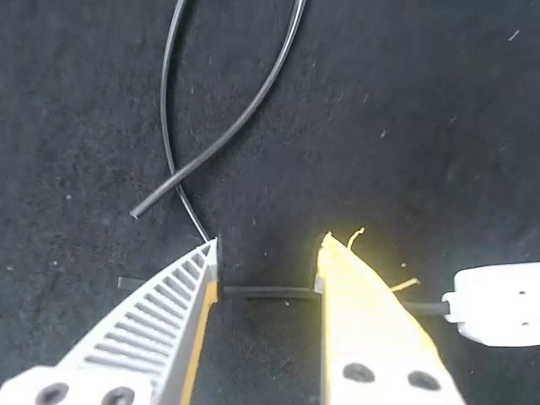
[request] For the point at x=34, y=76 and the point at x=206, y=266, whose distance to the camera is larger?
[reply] point at x=34, y=76
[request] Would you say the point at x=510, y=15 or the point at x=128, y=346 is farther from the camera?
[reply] point at x=510, y=15
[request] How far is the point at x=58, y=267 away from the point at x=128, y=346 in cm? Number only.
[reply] 9.0
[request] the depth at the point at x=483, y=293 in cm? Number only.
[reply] 15.4
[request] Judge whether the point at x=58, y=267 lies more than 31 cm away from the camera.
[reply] no
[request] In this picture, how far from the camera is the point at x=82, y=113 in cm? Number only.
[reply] 16.4
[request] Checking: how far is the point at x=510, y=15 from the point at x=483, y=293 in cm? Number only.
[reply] 13.4
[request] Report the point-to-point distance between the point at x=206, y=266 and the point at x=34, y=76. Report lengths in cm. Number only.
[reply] 12.1
